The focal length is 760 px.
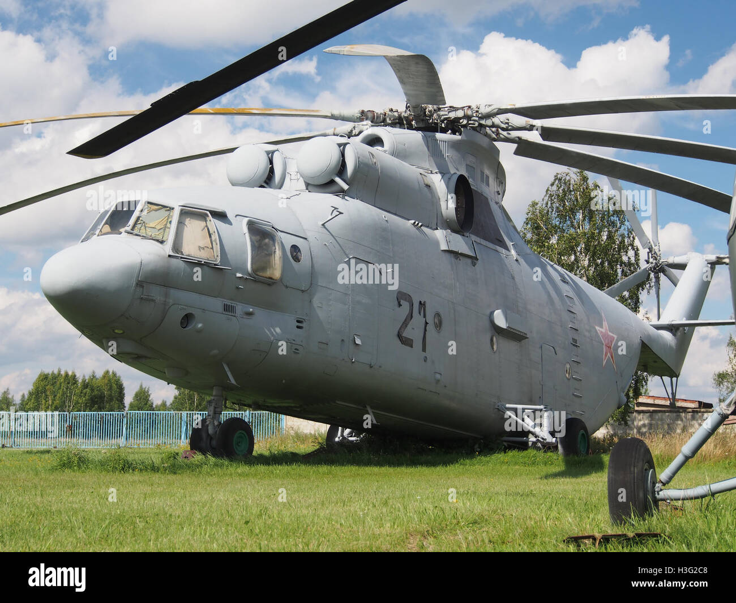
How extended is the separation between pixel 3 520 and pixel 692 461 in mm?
14571

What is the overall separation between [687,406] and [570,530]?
3994cm

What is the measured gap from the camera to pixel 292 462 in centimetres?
1367

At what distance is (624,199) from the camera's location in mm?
22797

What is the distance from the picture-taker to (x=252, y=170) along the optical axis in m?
14.2

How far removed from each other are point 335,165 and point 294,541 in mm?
8958

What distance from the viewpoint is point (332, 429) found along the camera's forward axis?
19.1 metres

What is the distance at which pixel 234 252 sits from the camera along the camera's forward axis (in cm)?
1146

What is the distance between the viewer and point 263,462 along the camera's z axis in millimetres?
13125

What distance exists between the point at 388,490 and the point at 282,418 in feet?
96.5

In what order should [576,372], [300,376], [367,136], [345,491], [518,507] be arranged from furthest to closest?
[576,372] → [367,136] → [300,376] → [345,491] → [518,507]

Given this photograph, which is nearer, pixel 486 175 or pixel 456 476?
pixel 456 476

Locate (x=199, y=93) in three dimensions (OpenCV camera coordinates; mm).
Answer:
(-1295, -1597, 5820)

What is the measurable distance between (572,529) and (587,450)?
507 inches

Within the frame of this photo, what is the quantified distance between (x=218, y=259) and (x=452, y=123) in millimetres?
6696

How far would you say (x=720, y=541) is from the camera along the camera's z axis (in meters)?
4.91

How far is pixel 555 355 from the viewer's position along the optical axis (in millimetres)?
17625

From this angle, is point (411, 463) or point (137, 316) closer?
point (137, 316)

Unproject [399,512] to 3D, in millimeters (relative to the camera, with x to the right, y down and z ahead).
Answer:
(284, 1901, 6855)

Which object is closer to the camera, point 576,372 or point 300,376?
point 300,376

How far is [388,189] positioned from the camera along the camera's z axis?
46.1 ft

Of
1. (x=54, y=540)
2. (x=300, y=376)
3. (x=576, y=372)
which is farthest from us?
(x=576, y=372)

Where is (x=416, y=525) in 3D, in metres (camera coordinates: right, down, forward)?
(0.38, 1.76, 5.98)
